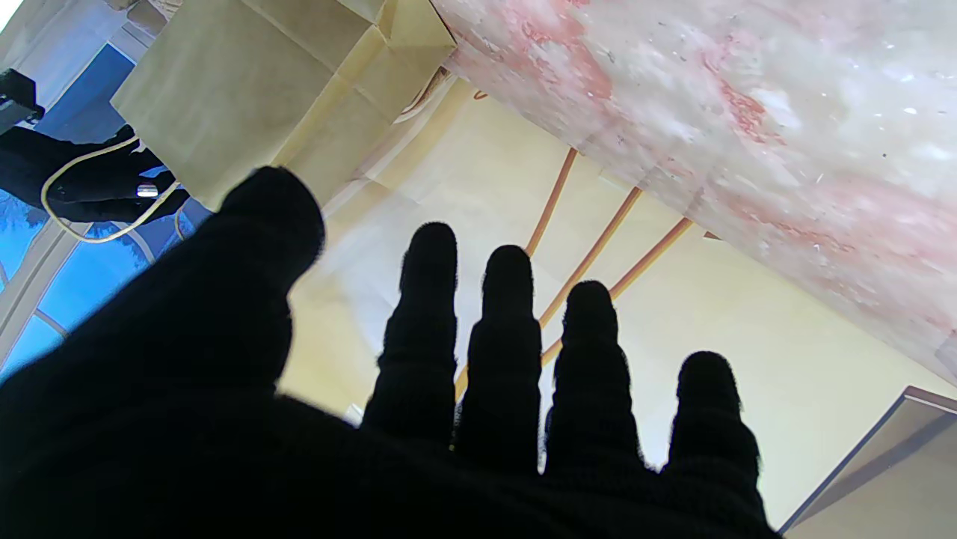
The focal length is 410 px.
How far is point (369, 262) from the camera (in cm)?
60.3
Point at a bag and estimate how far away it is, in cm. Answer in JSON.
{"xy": [274, 81], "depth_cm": 36.2}
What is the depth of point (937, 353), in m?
0.305
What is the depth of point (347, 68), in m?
0.358
